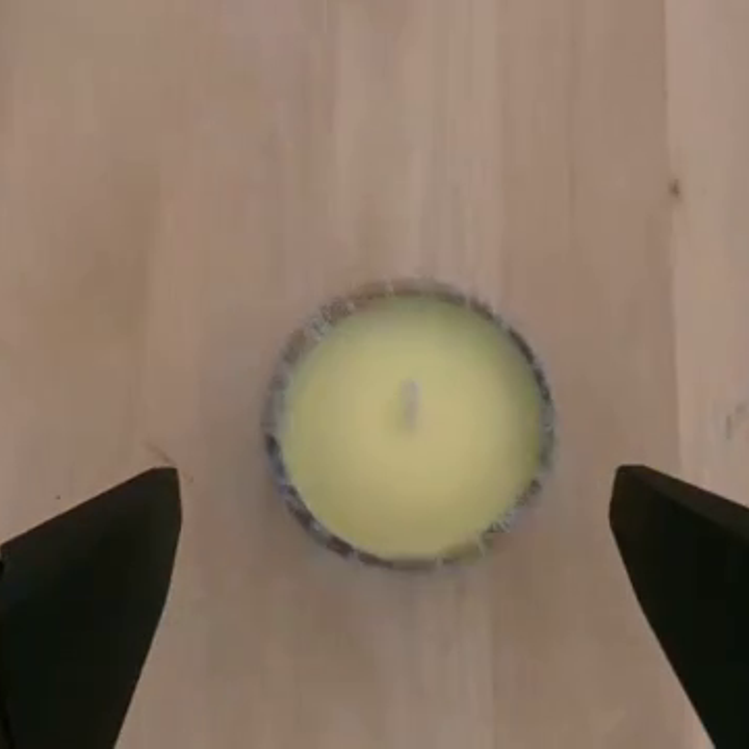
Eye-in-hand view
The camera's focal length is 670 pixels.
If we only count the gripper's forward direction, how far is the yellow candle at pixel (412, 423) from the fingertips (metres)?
0.036
